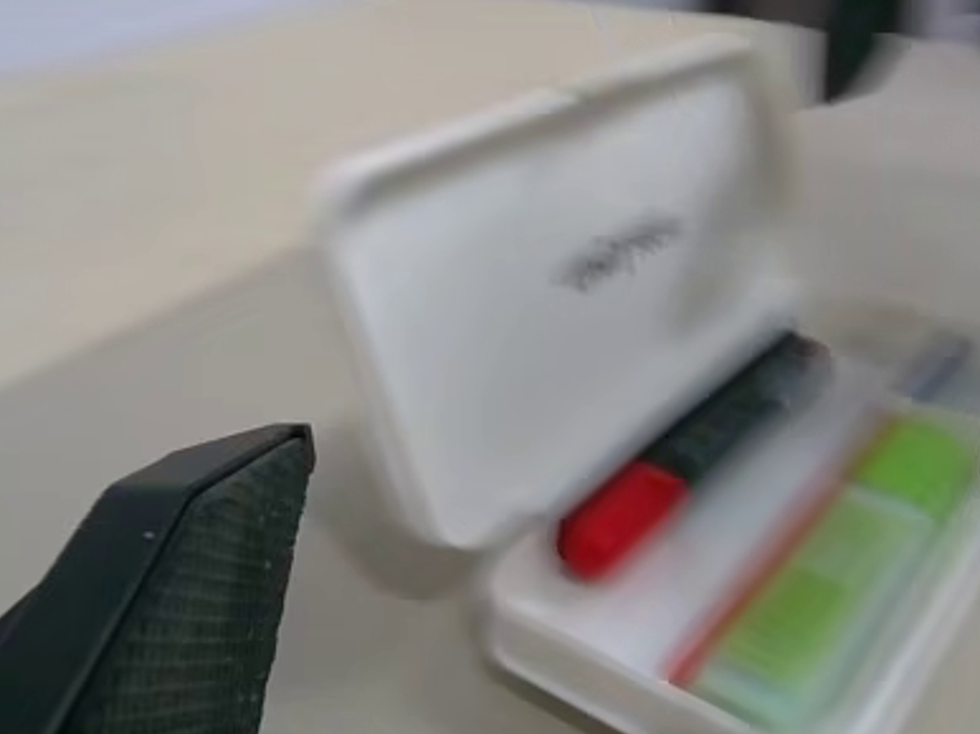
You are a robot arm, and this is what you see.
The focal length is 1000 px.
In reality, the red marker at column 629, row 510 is 16 mm wide.
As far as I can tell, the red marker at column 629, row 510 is 233 mm from the camera.
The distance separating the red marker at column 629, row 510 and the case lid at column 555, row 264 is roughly 60 mm.
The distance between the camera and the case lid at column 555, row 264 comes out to 235 mm.
